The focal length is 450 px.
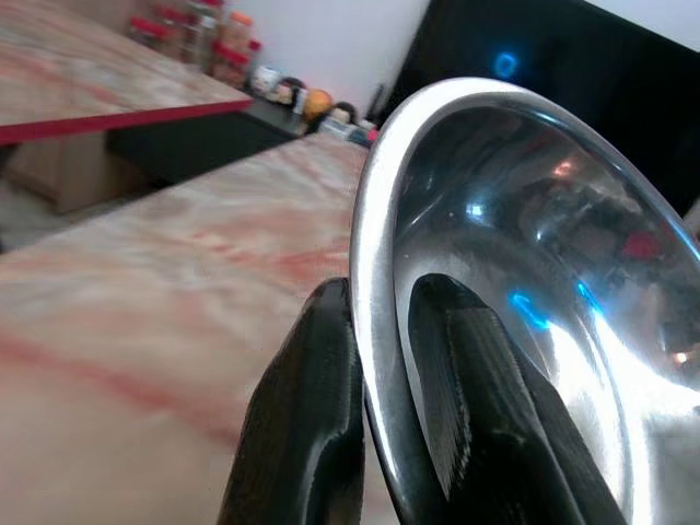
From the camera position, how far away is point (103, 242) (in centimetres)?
29.8

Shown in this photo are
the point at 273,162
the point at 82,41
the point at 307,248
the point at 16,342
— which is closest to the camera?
the point at 16,342

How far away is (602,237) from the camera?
16.9cm

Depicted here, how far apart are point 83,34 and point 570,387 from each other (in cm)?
99.5

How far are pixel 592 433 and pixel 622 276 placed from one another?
0.061 m

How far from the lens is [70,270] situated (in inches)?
10.28

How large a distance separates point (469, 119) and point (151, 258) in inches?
9.85

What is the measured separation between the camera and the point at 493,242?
0.160 metres

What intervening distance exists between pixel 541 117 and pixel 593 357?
0.303ft

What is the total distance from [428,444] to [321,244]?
362 mm

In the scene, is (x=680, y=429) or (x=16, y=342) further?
(x=16, y=342)

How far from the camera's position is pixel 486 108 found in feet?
0.414

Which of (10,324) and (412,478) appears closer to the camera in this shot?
(412,478)

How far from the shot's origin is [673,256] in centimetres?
16.4

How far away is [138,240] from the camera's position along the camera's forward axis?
0.316 meters

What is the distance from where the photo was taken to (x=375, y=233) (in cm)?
8.3

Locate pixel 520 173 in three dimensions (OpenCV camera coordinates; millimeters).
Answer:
(58, -30, 154)

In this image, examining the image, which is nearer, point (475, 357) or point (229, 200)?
point (475, 357)

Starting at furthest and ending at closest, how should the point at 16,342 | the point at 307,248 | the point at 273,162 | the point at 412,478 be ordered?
the point at 273,162 > the point at 307,248 > the point at 16,342 > the point at 412,478

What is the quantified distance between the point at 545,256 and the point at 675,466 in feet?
0.271

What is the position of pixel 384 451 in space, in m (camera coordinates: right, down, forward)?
(0.004, 0.029, 0.067)

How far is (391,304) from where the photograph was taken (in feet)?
0.251

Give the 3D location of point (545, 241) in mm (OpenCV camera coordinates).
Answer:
(72, -7, 168)
